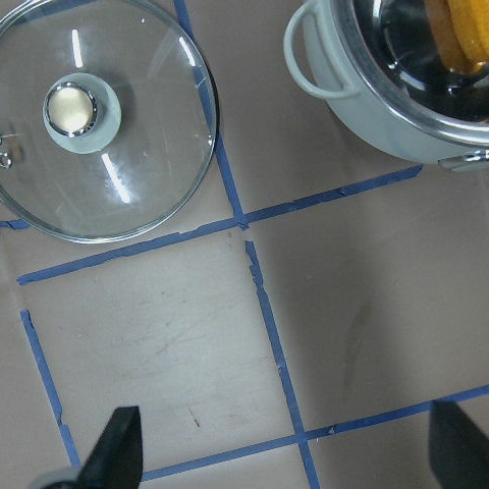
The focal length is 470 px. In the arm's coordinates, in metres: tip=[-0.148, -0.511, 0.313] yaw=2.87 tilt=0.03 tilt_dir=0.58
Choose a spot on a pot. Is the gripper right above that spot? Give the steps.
Pot: pixel (344, 92)
Where the gripper would land: (263, 263)
Error right in the image ≈ 0.056 m
Error up in the image ≈ 0.143 m
Image right, in the arm's axes = (cos(yaw), sin(yaw)) = (cos(2.87), sin(2.87)) = (-0.963, 0.268)
Image up, in the arm's axes = (-sin(yaw), cos(yaw)) = (-0.268, -0.963)
Move = error right × image right + error up × image up = 0.056 × (-0.963, 0.268) + 0.143 × (-0.268, -0.963) = (-0.092, -0.123) m
Target = tip + move = (-0.148, -0.511) + (-0.092, -0.123) = (-0.240, -0.634) m
Length of the move = √((-0.092)² + (-0.123)²) = 0.154 m
Lined up (within 0.02 m)? 0.154 ≥ 0.02, so no
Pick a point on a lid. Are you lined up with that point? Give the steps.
Lid: pixel (140, 153)
Where the gripper would land: (263, 263)
Error right in the image ≈ -0.120 m
Error up in the image ≈ 0.110 m
Image right, in the arm's axes = (cos(yaw), sin(yaw)) = (cos(2.87), sin(2.87)) = (-0.963, 0.268)
Image up, in the arm's axes = (-sin(yaw), cos(yaw)) = (-0.268, -0.963)
Move = error right × image right + error up × image up = -0.120 × (-0.963, 0.268) + 0.110 × (-0.268, -0.963) = (0.086, -0.138) m
Target = tip + move = (-0.148, -0.511) + (0.086, -0.138) = (-0.062, -0.649) m
Length of the move = √(0.086² + (-0.138)²) = 0.163 m
Lined up (within 0.02 m)? 0.163 ≥ 0.02, so no
